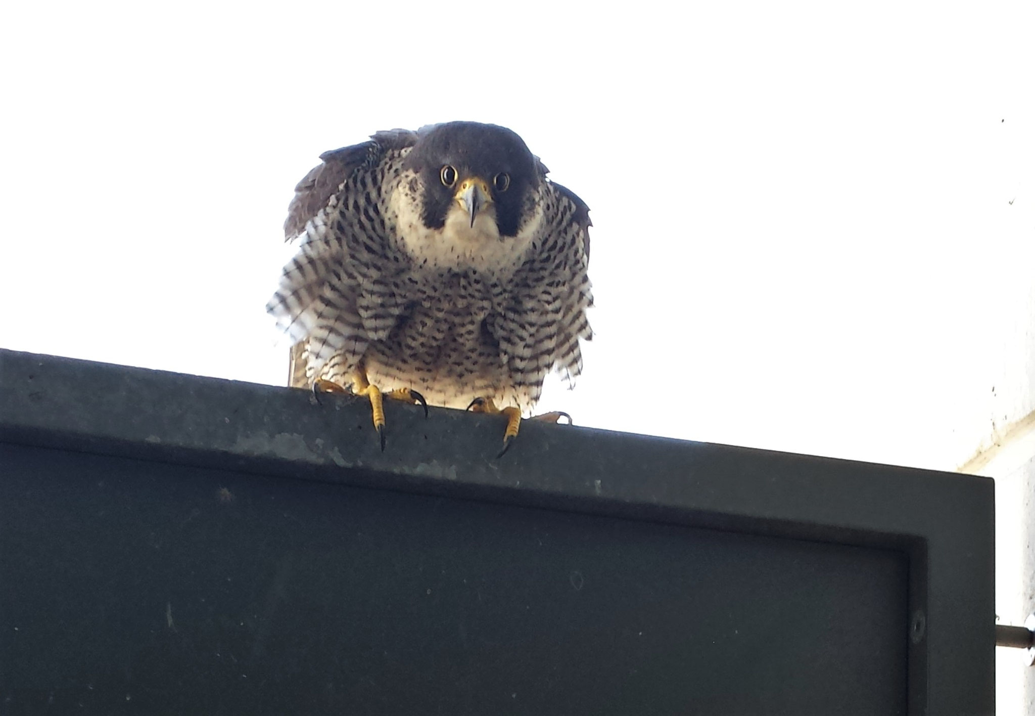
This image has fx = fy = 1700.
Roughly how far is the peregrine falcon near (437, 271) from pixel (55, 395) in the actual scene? 28.1 cm
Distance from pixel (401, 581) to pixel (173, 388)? 10.1 cm
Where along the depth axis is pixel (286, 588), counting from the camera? 57.2 cm
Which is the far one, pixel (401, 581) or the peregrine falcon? the peregrine falcon
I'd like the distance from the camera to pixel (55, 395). 56.4 cm
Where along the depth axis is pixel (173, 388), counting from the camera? 57.0 cm
